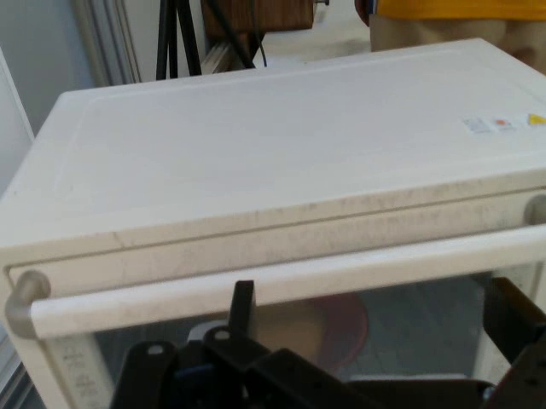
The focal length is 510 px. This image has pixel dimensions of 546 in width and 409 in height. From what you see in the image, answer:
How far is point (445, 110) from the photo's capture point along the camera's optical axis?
1.493 ft

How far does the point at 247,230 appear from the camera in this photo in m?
0.359

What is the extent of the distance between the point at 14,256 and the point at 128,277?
0.073 m

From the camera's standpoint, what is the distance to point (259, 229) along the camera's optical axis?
360mm

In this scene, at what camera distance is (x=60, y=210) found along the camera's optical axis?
374mm

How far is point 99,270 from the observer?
35.9cm

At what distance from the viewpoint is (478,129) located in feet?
1.372

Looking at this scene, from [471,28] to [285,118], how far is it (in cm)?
60.1

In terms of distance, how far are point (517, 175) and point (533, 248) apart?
0.184 feet

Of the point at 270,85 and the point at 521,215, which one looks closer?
the point at 521,215

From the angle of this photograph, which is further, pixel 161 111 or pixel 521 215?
pixel 161 111

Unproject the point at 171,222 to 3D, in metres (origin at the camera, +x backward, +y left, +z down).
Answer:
(-0.349, 0.069, 0.013)

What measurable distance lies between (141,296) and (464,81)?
1.225ft

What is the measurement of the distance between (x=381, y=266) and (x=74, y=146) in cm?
29.8

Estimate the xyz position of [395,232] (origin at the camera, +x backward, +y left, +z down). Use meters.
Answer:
(-0.373, -0.088, 0.021)

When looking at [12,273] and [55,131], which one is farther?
[55,131]

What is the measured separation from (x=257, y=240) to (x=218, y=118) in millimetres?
173

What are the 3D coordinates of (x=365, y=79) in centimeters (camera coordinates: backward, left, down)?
(-54.2, -9.6, -13.1)

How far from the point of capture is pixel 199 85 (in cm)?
57.9

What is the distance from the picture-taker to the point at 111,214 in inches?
14.33

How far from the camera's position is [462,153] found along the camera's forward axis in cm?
38.7
